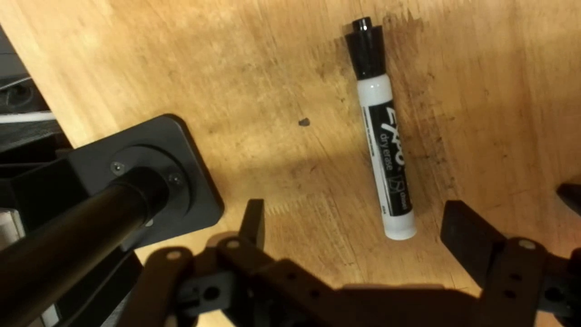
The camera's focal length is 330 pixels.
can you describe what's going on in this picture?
a white and black expo dry erase marker is lying on a worn wooden tabletop. a dark gripper reaches in from the bottom, and a black pole on a square base plate is on the left.
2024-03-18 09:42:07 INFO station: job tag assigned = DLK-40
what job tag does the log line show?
DLK-40
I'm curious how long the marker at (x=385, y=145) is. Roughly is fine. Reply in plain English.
Somewhere around 5 inches.
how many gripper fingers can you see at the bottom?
there are two gripper fingers.
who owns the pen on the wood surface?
can't tell from the photo
